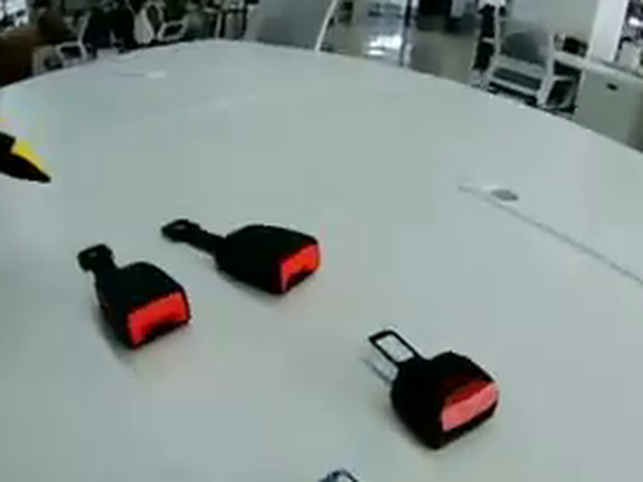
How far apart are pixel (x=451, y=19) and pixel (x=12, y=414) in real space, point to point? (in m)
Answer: 6.49
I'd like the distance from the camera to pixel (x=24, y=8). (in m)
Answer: 4.44
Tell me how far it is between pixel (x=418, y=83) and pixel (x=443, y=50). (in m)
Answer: 4.83
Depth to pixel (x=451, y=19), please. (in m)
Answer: 5.75
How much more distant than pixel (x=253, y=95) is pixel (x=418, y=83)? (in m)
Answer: 0.20
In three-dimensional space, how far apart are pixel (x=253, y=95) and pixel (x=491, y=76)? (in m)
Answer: 2.77
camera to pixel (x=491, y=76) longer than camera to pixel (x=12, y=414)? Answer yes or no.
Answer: Yes.
